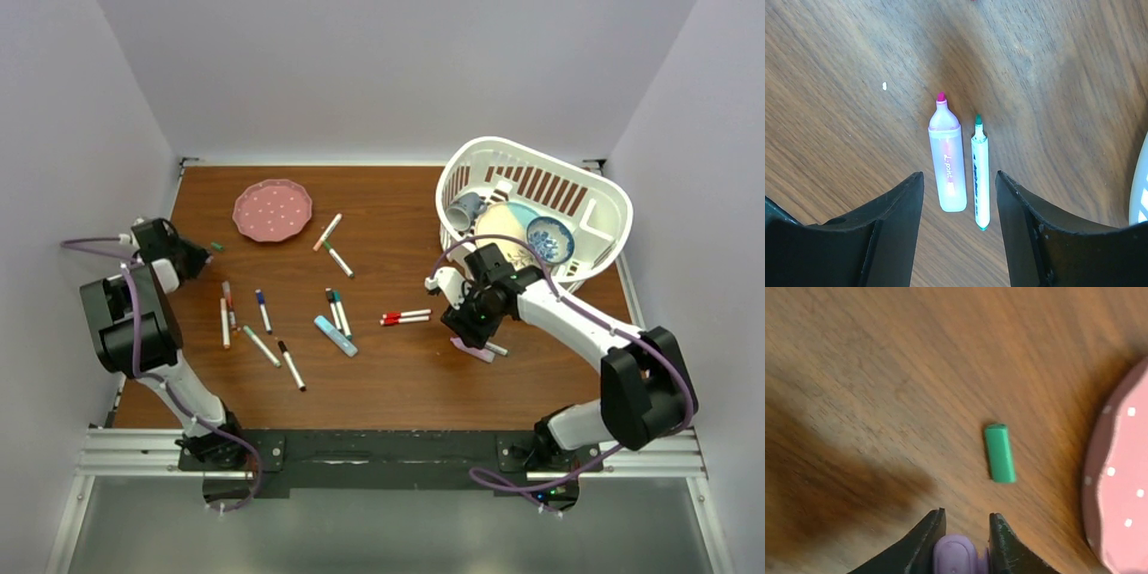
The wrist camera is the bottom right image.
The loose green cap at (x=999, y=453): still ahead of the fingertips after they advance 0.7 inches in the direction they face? Yes
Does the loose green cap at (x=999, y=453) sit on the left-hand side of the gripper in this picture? No
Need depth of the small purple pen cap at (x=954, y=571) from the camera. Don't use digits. Four inches
